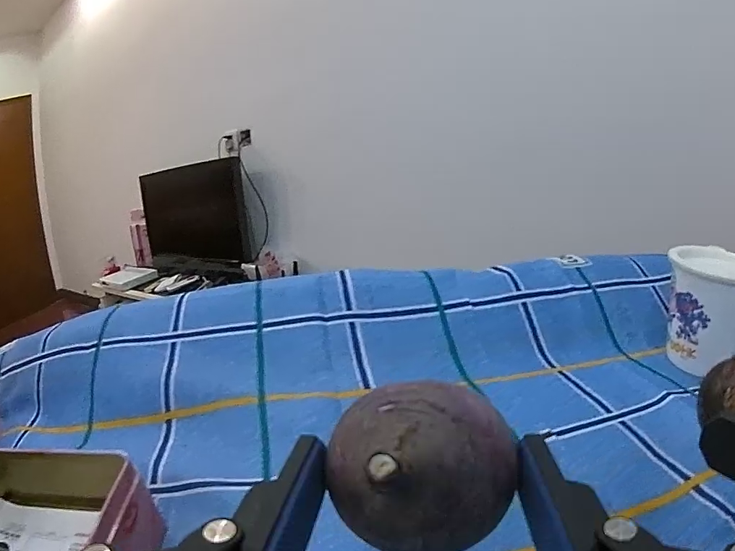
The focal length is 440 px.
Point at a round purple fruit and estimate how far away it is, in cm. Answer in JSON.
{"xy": [422, 459], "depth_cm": 9.7}
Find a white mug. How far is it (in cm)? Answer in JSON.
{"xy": [715, 306], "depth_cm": 29.5}
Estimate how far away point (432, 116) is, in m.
1.288
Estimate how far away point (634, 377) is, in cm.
32.6
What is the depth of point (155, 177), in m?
1.753
